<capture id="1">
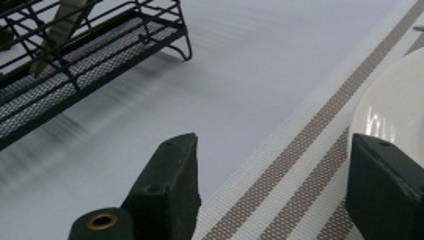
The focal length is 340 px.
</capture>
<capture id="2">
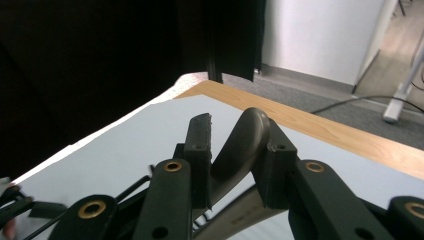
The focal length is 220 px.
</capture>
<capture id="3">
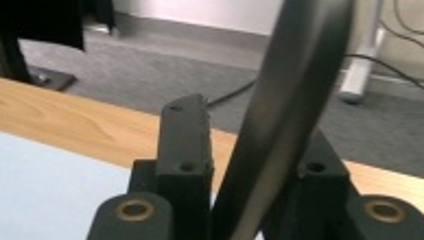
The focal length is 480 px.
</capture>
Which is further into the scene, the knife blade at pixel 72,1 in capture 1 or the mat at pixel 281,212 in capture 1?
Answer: knife blade
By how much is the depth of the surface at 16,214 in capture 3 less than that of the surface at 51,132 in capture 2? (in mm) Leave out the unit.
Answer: 744
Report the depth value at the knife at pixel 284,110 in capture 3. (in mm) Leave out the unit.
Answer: 68
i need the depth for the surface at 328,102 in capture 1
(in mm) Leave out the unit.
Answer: 224
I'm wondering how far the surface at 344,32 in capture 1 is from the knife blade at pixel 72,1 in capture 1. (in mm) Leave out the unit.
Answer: 222
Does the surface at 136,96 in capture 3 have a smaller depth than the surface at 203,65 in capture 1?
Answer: No
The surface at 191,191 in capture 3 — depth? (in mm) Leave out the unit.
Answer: 79
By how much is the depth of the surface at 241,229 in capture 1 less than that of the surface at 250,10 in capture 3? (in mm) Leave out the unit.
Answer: 1600
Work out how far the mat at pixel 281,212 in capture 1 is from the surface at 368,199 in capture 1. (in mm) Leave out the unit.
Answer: 89
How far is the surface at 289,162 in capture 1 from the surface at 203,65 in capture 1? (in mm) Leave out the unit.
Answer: 137
